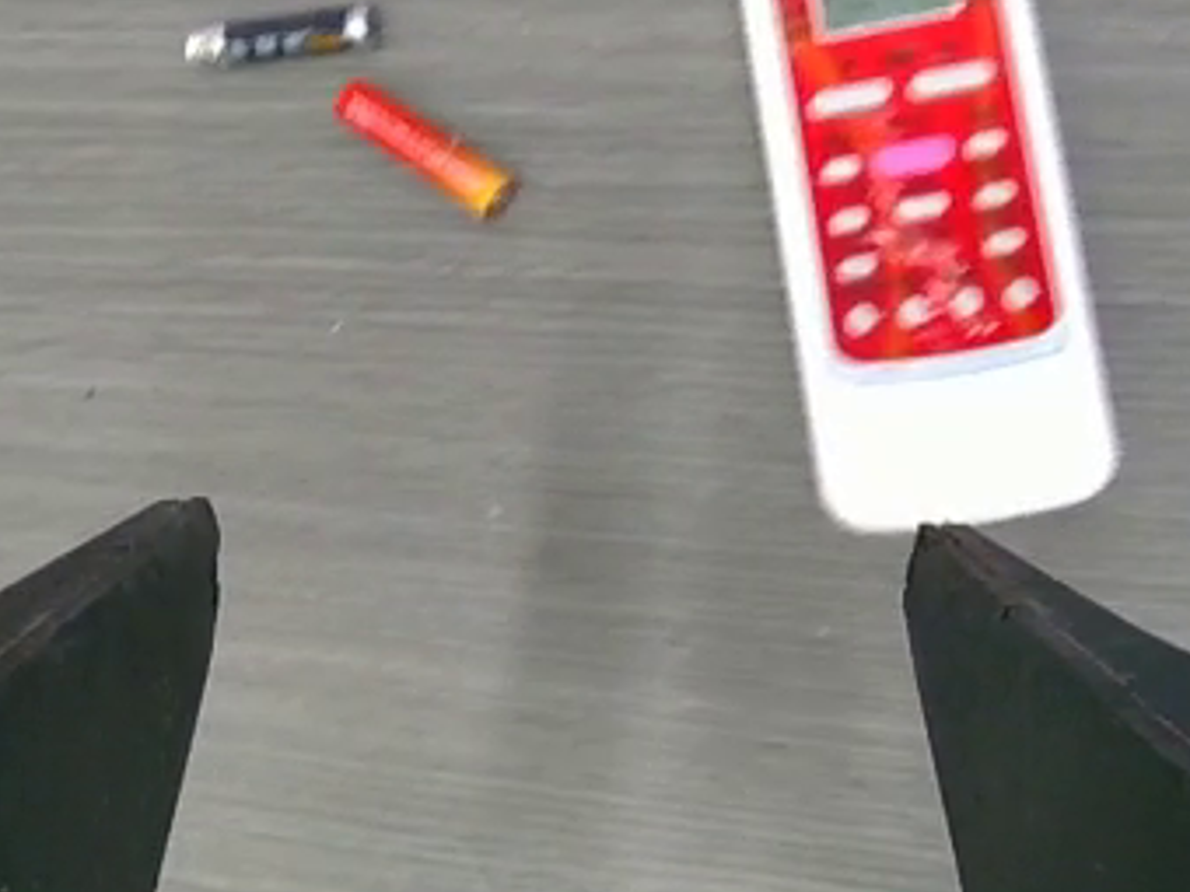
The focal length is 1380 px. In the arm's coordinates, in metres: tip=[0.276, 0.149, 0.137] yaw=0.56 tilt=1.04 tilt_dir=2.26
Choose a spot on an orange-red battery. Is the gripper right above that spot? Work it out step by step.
Orange-red battery: pixel (372, 113)
Spot straight below the gripper: (703, 569)
Offset right in the picture ≈ -0.066 m
Offset up in the picture ≈ 0.092 m
Picture right, in the arm's axes = (cos(yaw), sin(yaw)) = (cos(0.56), sin(0.56)) = (0.847, 0.531)
Picture up, in the arm's axes = (-sin(yaw), cos(yaw)) = (-0.531, 0.847)
Move = offset right * picture right + offset up * picture up = -0.066 * (0.847, 0.531) + 0.092 * (-0.531, 0.847) = (-0.105, 0.043) m
Goal = tip + move = (0.276, 0.149) + (-0.105, 0.043) = (0.171, 0.192) m
Distance to move = sqrt((-0.105)^2 + 0.043^2) = 0.113 m
Lined up (within 0.02 m)? 0.113 >= 0.02, so no
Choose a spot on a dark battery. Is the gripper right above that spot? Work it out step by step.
Dark battery: pixel (316, 33)
Spot straight below the gripper: (703, 569)
Offset right in the picture ≈ -0.080 m
Offset up in the picture ≈ 0.113 m
Picture right, in the arm's axes = (cos(yaw), sin(yaw)) = (cos(0.56), sin(0.56)) = (0.847, 0.531)
Picture up, in the arm's axes = (-sin(yaw), cos(yaw)) = (-0.531, 0.847)
Move = offset right * picture right + offset up * picture up = -0.080 * (0.847, 0.531) + 0.113 * (-0.531, 0.847) = (-0.128, 0.053) m
Goal = tip + move = (0.276, 0.149) + (-0.128, 0.053) = (0.148, 0.202) m
Distance to move = sqrt((-0.128)^2 + 0.053^2) = 0.139 m
Lined up (within 0.02 m)? 0.139 >= 0.02, so no
